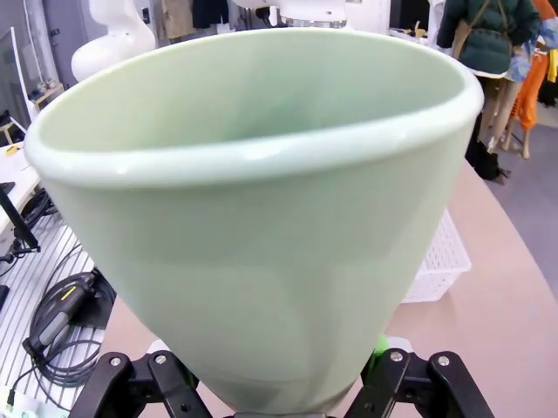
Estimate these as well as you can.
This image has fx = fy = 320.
[request] Where along the depth axis is pixel <547, 290>, counting from the camera? Tell me briefly.
[reply] Looks like 33 cm.
[request] What's the camera depth reading for pixel <440, 289>? Tell me briefly.
[reply] Roughly 32 cm.
[request] Estimate, in the real 3D scene, the distance from pixel <64, 12> to pixel <468, 288>. Tell me briefly.
[reply] Looks like 522 cm.
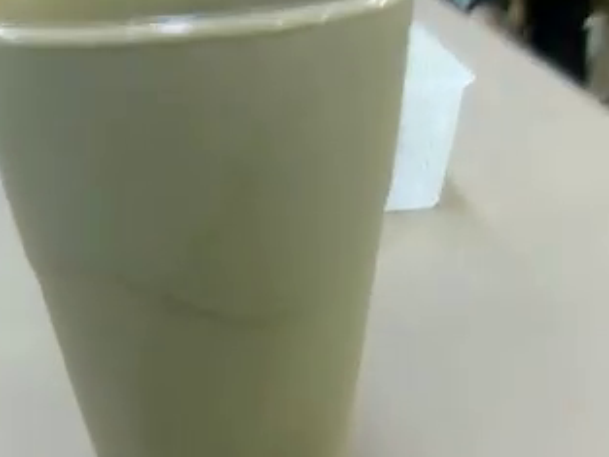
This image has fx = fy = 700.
[request] Where along the depth axis is pixel <557, 35>, counting from the camera? Tell me briefly.
[reply] Looks like 193 cm.
[request] What's the camera depth reading for pixel <298, 216>? Tell me briefly.
[reply] Roughly 12 cm.
[request] Estimate, in the real 3D scene, the distance from pixel <137, 102> to pixel <557, 35>. Tell me briefly.
[reply] Looks like 206 cm.
